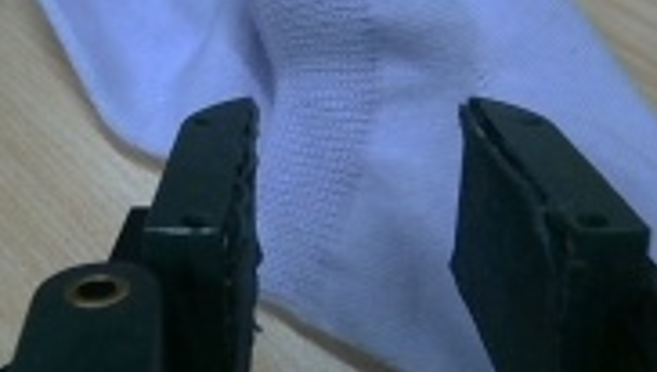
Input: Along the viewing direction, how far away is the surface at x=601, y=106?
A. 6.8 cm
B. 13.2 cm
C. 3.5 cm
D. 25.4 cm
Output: B.
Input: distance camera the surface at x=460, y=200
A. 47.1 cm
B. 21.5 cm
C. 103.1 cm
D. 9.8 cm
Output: D.
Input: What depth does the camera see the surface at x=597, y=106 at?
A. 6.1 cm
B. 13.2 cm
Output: B.
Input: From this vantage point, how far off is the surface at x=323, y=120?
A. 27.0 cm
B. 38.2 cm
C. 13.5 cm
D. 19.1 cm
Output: C.
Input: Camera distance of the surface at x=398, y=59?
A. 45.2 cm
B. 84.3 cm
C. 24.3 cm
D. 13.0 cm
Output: D.
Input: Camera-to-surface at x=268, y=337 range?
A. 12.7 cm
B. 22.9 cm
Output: A.
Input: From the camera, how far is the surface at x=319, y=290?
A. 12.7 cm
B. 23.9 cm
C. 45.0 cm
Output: A.
